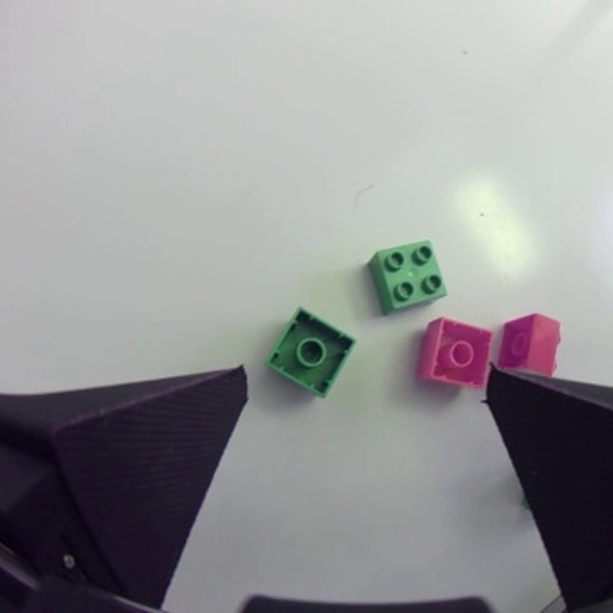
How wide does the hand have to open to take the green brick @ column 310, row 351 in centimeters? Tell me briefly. Around 3.2 cm across.
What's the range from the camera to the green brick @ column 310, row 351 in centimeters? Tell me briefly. Close to 17.9 cm.
